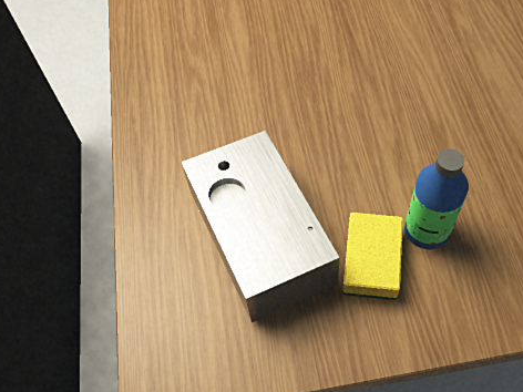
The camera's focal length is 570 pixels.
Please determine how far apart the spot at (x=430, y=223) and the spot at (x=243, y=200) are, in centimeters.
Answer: 23.0 centimeters
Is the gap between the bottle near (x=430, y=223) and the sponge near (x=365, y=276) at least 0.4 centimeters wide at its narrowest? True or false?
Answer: True
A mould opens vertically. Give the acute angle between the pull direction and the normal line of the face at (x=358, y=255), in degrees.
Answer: 0 deg
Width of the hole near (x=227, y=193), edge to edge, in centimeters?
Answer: 4.7 centimeters
